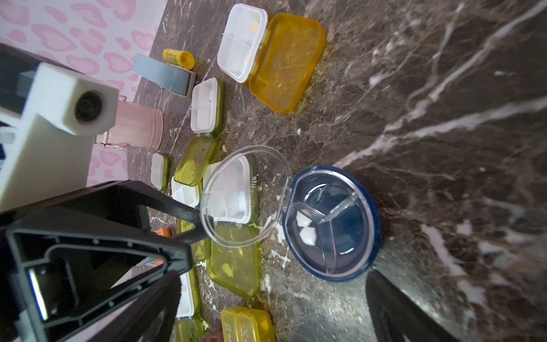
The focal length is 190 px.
If you push the round pillbox located at column 331, row 224 sideways from its right side, as seen from the camera, does it move away from the gripper or toward the gripper?
[a] away from the gripper
[b] toward the gripper
Answer: b
Seen from the camera, would moving leftward make the gripper's sideways miss of the round pillbox located at column 331, row 224 worse?
[a] no
[b] yes
Answer: b
